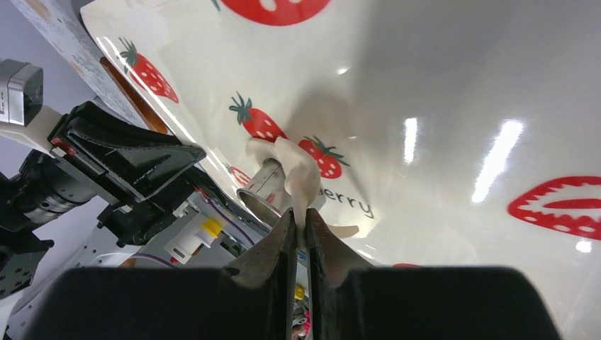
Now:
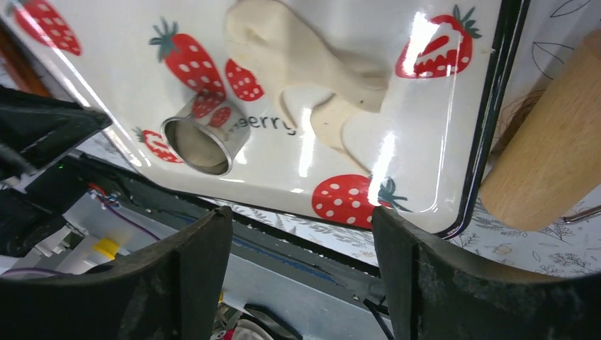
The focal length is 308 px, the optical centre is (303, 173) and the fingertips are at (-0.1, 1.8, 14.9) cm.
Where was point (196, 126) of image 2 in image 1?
[259, 201]
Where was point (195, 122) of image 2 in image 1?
[259, 198]
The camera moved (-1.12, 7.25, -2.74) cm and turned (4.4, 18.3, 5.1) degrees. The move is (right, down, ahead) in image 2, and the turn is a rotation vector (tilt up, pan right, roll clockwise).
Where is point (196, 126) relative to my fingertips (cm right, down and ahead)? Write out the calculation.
Match in image 1: (259, 201)
Lens distortion: small
Corrected for the turn = (259, 201) rotated by (-4.4, -18.3, -5.1) degrees = (153, 238)
Shift in y = 238 - 126 = 112 px
Pixels from centre = 238 - 173 = 65 px
Depth = (focal length * move down - pixels from centre * move ahead) / shift = (308 * 7.25 - 65 * (-2.74)) / 112 = (2233 - (-178.1)) / 112 = 2411.1 / 112 = 21.5 cm
Right of the camera = (x - centre x) * depth / focal length = (196 - 303) * 21.5 / 308 = -7.5 cm
Down from the camera = (y - centre y) * depth / focal length = (126 - 173) * 21.5 / 308 = -3.3 cm
From the fingertips = (right, down, depth) - fingertips = (-7.5, -3.3, 21.5) - (-0.1, 1.8, 14.9) = (-7.4, -5.1, 6.6) cm
Would closing now pinch that exact spot? no
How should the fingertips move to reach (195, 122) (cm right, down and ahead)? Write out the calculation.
Match in image 1: (259, 198)
Lens distortion: small
Corrected for the turn = (259, 198) rotated by (-4.4, -18.3, -5.1) degrees = (153, 235)
Shift in y = 235 - 122 = 113 px
Pixels from centre = 235 - 173 = 62 px
Depth = (focal length * move down - pixels from centre * move ahead) / shift = (308 * 7.25 - 62 * (-2.74)) / 113 = (2233 - (-169.88)) / 113 = 2402.88 / 113 = 21.3 cm
Right of the camera = (x - centre x) * depth / focal length = (195 - 303) * 21.3 / 308 = -7.5 cm
Down from the camera = (y - centre y) * depth / focal length = (122 - 173) * 21.3 / 308 = -3.5 cm
From the fingertips = (right, down, depth) - fingertips = (-7.5, -3.5, 21.3) - (-0.1, 1.8, 14.9) = (-7.4, -5.3, 6.4) cm
Would closing now pinch that exact spot? no
